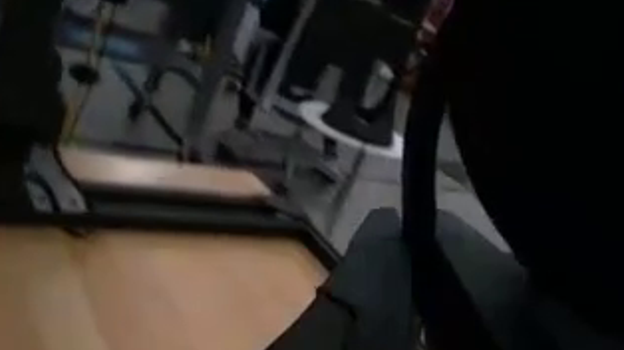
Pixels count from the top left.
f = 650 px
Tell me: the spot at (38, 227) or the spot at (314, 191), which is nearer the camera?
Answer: the spot at (38, 227)
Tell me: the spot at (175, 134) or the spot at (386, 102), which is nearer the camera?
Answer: the spot at (386, 102)
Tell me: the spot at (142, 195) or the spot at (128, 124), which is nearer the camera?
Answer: the spot at (142, 195)
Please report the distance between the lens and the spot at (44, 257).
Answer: 0.61 m
